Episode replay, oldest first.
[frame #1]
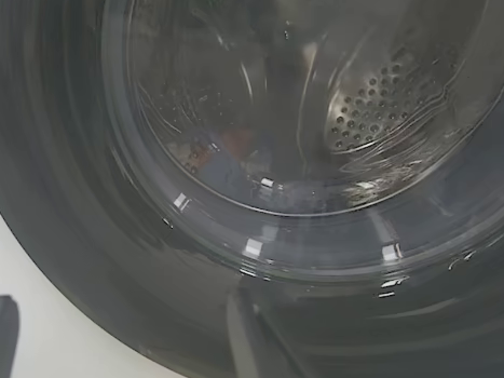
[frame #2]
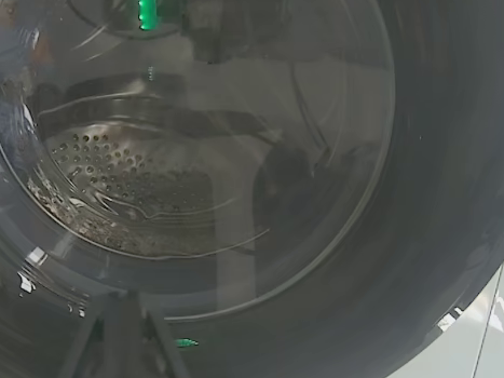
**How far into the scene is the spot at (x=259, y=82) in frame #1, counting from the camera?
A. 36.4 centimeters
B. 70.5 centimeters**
A

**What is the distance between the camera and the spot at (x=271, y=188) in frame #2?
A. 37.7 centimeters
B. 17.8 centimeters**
A

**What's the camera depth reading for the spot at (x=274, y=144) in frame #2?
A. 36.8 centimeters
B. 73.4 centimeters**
A

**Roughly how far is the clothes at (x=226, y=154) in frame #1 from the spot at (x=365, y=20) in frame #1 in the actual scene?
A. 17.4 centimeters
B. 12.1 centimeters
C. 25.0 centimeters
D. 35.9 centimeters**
B

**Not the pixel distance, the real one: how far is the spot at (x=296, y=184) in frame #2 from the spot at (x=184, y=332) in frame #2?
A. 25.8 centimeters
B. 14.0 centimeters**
B

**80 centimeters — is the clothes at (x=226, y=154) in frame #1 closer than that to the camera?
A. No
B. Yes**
B

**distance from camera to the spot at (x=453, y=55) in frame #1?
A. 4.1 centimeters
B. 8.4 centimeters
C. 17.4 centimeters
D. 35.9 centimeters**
D

